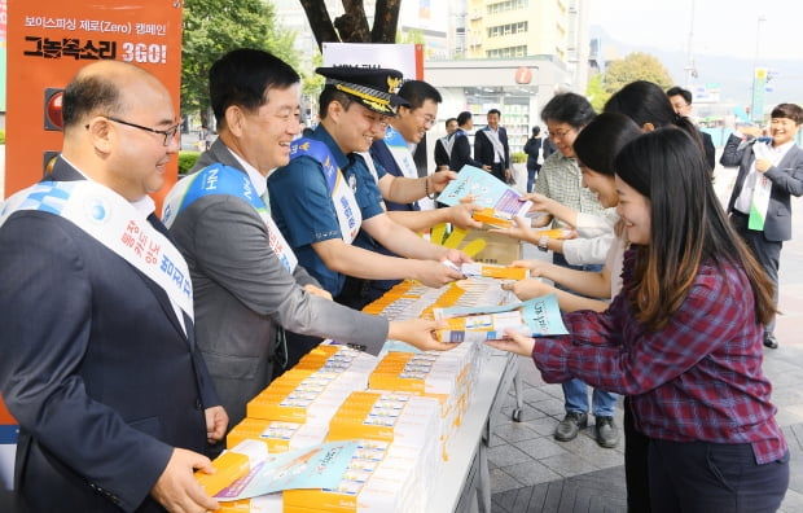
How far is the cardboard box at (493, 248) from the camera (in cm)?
357.6
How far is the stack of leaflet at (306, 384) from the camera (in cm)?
179.8
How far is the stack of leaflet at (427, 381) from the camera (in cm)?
186.8
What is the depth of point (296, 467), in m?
1.387
